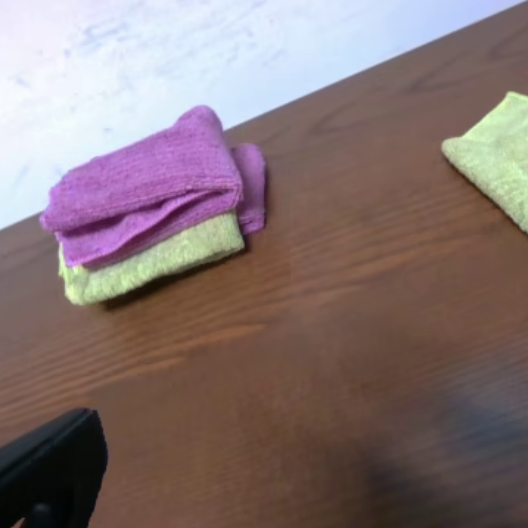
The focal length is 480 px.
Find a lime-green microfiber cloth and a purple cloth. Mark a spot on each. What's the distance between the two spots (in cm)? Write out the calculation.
Lime-green microfiber cloth: at (211, 241), depth ≈ 37.7 cm
Purple cloth: at (152, 189), depth ≈ 35.5 cm
Gap in the image plane ≈ 5.4 cm
Depth gap = 37.7 - 35.5 = 2.2 cm
Total distance = √(gap in the image plane² + depth gap²) = √(5.4² + 2.2²) = 5.8 cm
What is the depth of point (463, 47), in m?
0.54
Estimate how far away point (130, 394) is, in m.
0.33
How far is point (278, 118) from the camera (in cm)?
57.3
